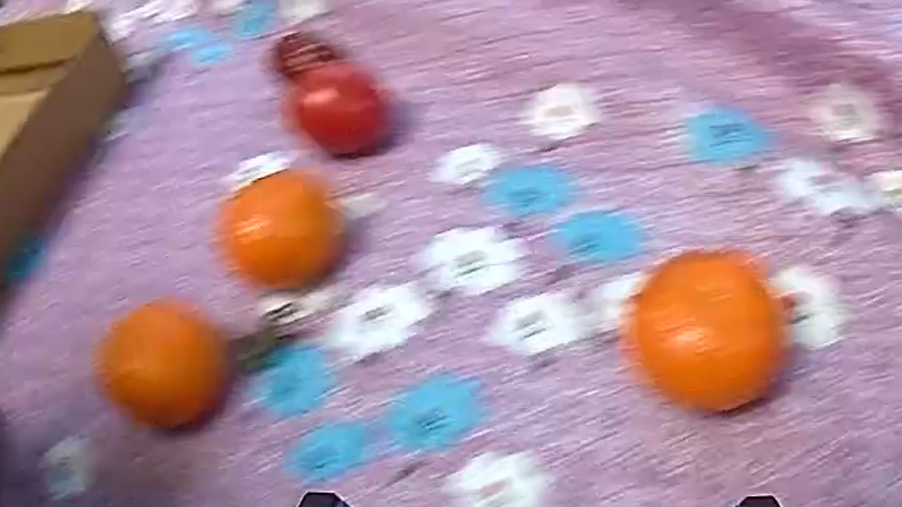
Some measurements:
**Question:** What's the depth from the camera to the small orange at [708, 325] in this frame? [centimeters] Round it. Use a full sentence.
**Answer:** The small orange at [708, 325] lies at roughly 16 cm from the camera.

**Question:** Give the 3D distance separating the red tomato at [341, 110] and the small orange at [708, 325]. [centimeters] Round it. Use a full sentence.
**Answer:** The Euclidean distance from the red tomato at [341, 110] to the small orange at [708, 325] measures 14 cm.

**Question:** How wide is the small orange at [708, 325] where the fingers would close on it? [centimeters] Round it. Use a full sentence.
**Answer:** To fit around the small orange at [708, 325], the fingers should spread 3 cm.

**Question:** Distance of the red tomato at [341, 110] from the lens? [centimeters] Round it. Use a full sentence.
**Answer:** The estimated depth of the red tomato at [341, 110] from the camera is 23 cm.

